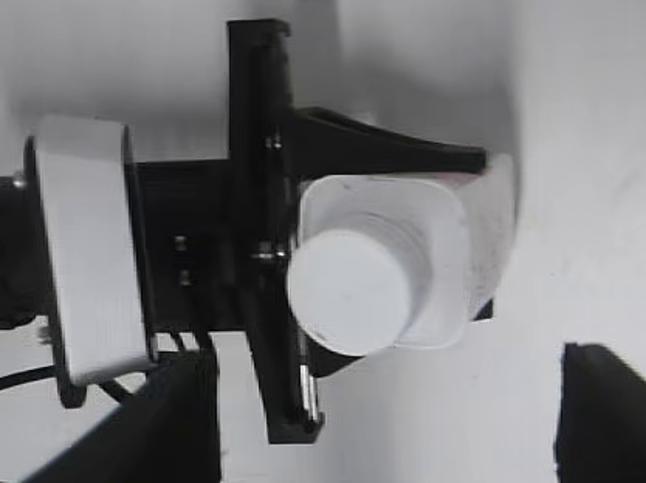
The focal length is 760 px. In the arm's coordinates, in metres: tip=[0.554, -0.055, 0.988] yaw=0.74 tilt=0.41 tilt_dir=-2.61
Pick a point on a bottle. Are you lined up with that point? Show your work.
Bottle: at (457, 234)
Where the gripper would land: (584, 146)
Gap right in the image ~ -0.022 m
Gap up in the image ~ -0.010 m
Image right, in the arm's axes = (cos(yaw), sin(yaw)) = (cos(0.74), sin(0.74)) = (0.738, 0.674)
Image up, in the arm's axes = (-sin(yaw), cos(yaw)) = (-0.674, 0.738)
Move = gap right * image right + gap up * image up = -0.022 * (0.738, 0.674) + (-0.010) * (-0.674, 0.738) = (-0.009, -0.022) m
Target = tip + move = (0.554, -0.055) + (-0.009, -0.022) = (0.545, -0.077) m
Length of the move = sqrt((-0.009)**2 + (-0.022)**2) = 0.024 m
Lined up (within 0.02 m)? 0.024 >= 0.02, so no
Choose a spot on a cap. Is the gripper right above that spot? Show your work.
Cap: at (350, 287)
Where the gripper would land: (584, 146)
Gap right in the image ~ -0.044 m
Gap up in the image ~ -0.018 m
Image right, in the arm's axes = (cos(yaw), sin(yaw)) = (cos(0.74), sin(0.74)) = (0.738, 0.674)
Image up, in the arm's axes = (-sin(yaw), cos(yaw)) = (-0.674, 0.738)
Move = gap right * image right + gap up * image up = -0.044 * (0.738, 0.674) + (-0.018) * (-0.674, 0.738) = (-0.020, -0.043) m
Target = tip + move = (0.554, -0.055) + (-0.020, -0.043) = (0.534, -0.098) m
Length of the move = sqrt((-0.020)**2 + (-0.043)**2) = 0.047 m
Lined up (within 0.02 m)? 0.047 >= 0.02, so no
